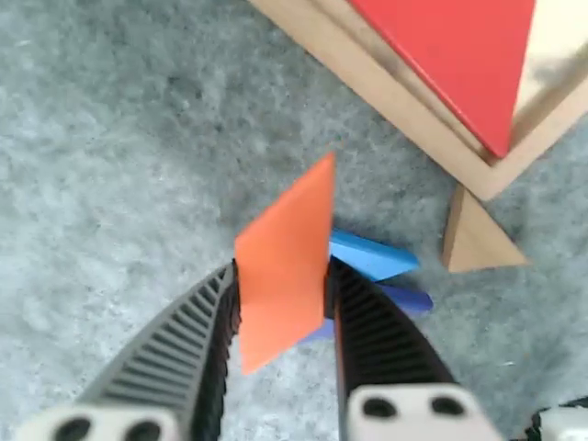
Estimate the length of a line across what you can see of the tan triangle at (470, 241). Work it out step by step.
Physical size ≈ 2.4 cm
Opposite edges: (444, 264), (494, 221)
Size in the image = √((494 - 444)² + (264 - 221)²) = 66 px
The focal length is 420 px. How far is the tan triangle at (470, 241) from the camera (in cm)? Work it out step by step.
Depth = focal length · physical size / size in the image = 420 · 2.4 / 66 = 15.3 cm
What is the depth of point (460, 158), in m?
0.138
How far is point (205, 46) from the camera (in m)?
0.126
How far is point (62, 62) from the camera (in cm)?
12.8
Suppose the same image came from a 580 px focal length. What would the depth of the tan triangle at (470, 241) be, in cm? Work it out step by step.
Depth = focal length · physical size / size in the image = 580 · 2.4 / 66 = 21.1 cm
